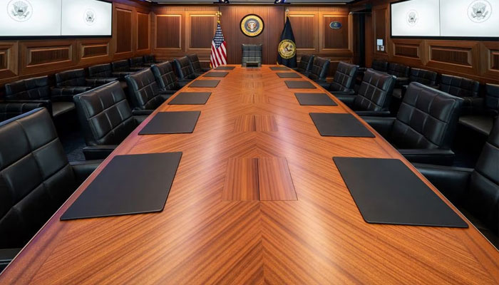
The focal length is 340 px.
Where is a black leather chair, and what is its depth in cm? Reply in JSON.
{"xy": [422, 125], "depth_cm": 228.7}
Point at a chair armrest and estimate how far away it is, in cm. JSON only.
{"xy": [428, 156], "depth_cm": 207.1}
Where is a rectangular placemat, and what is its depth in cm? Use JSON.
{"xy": [394, 193], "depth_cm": 138.6}
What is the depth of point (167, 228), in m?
1.200
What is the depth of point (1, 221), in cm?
139.2
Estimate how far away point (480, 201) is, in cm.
168.5
